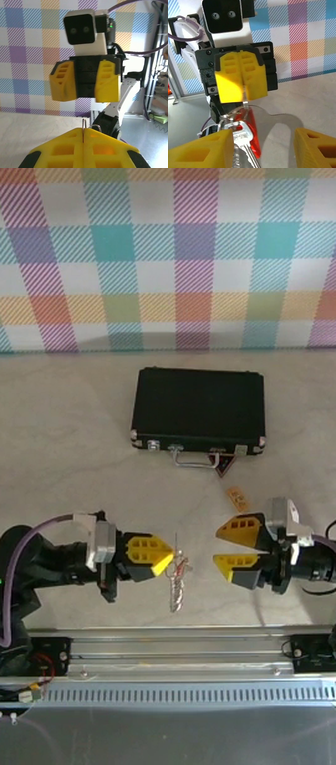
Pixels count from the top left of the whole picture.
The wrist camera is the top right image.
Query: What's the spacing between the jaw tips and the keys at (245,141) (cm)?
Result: 5.6
